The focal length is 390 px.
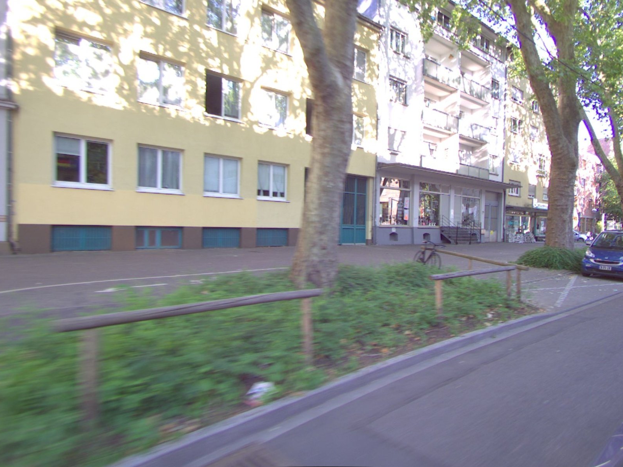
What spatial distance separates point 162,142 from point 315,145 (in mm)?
10477

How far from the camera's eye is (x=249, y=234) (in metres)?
17.9

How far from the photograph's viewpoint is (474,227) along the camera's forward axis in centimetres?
2923

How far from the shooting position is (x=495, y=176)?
31.6 meters

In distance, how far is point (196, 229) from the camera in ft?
53.6

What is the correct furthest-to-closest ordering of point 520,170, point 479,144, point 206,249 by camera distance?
point 520,170
point 479,144
point 206,249

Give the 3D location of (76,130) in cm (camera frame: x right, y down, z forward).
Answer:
(-815, -343, 1373)

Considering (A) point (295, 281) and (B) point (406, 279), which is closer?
(A) point (295, 281)

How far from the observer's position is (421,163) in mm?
24734

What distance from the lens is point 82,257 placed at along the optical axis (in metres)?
12.4

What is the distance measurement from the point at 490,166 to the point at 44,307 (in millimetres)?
30774

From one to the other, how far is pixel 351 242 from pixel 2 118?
1596 cm

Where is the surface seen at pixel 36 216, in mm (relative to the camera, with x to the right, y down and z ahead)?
(-9071, -547, 13149)

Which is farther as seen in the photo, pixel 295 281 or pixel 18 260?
pixel 18 260

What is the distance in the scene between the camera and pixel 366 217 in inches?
901

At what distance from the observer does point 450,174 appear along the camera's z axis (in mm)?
25805

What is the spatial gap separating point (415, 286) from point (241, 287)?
10.6 feet

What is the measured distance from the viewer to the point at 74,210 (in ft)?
45.2

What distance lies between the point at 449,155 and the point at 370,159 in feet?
28.2

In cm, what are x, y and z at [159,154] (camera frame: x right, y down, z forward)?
(-604, -304, 1566)

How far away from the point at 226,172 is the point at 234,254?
4.56 m

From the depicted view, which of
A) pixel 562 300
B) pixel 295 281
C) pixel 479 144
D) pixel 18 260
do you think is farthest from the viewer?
pixel 479 144

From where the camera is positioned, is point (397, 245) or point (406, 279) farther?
point (397, 245)
